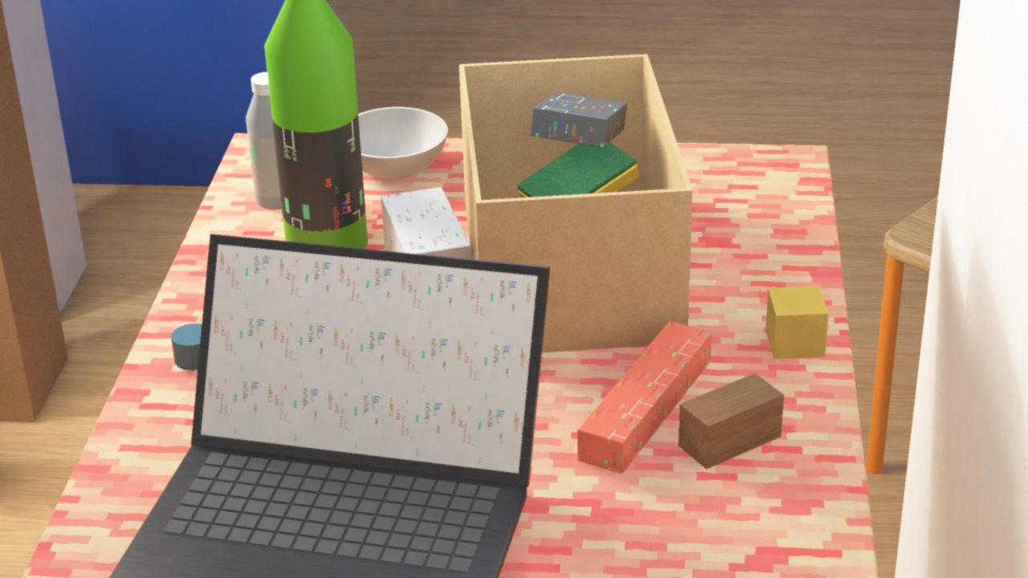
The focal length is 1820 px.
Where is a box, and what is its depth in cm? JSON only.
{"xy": [644, 397], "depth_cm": 163.0}
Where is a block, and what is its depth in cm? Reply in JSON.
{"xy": [730, 421], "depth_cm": 158.4}
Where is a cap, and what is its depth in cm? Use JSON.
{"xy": [186, 346], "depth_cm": 173.2}
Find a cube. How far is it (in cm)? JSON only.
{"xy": [797, 322], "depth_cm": 171.8}
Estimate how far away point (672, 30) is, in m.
4.679
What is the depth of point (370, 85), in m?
4.448
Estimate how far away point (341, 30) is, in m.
1.808
